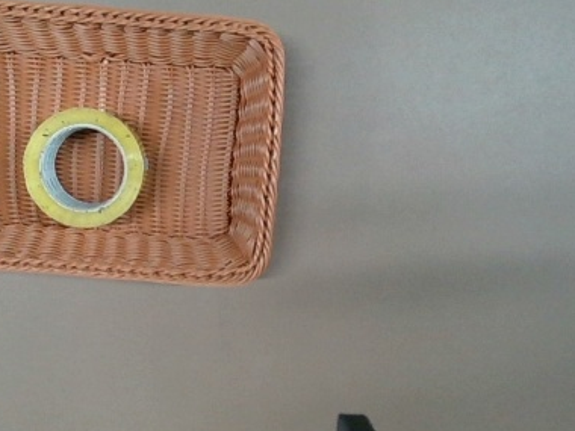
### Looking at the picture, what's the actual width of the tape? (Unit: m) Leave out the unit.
0.112

